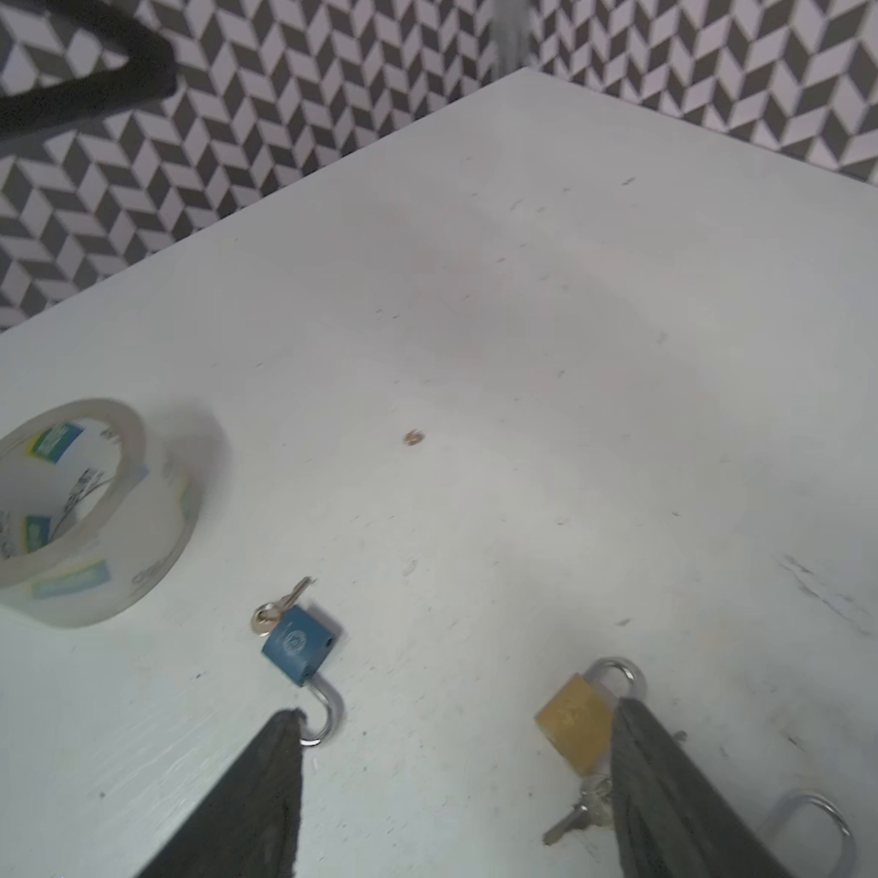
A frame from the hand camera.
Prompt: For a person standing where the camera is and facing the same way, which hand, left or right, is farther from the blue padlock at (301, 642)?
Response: right

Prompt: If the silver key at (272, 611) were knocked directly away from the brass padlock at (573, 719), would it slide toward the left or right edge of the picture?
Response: left

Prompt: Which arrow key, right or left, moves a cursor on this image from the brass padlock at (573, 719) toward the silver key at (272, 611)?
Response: left

